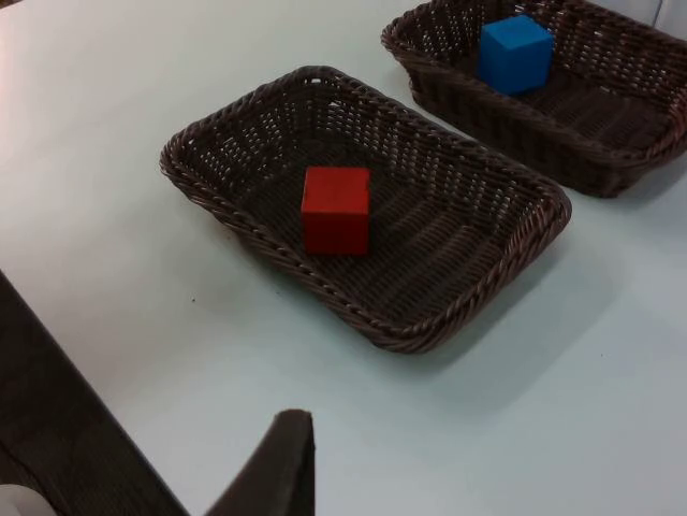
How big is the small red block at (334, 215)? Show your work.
True size ≈ 6.6 cm
Opposite edges: (334, 254), (336, 168)
Size in pixels = √((336 − 334)² + (254 − 168)²) = 86 px
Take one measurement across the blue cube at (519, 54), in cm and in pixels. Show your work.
True size ≈ 6.6 cm
Opposite edges: (480, 51), (550, 58)
Size in pixels = √((550 − 480)² + (58 − 51)²) = 70 px
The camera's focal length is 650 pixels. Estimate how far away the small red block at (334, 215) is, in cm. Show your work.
Depth = focal length × true size ÷ size in pixels = 650 × 6.6 ÷ 86 = 49.9 cm
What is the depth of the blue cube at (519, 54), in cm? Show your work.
Depth = focal length × true size ÷ size in pixels = 650 × 6.6 ÷ 70 = 61.3 cm
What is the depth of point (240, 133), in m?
0.573
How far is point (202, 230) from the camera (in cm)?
55.2
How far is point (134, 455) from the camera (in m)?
0.420
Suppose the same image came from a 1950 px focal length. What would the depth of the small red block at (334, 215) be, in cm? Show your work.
Depth = focal length × true size ÷ size in pixels = 1950 × 6.6 ÷ 86 = 149.7 cm
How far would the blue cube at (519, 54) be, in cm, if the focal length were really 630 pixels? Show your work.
Depth = focal length × true size ÷ size in pixels = 630 × 6.6 ÷ 70 = 59.4 cm
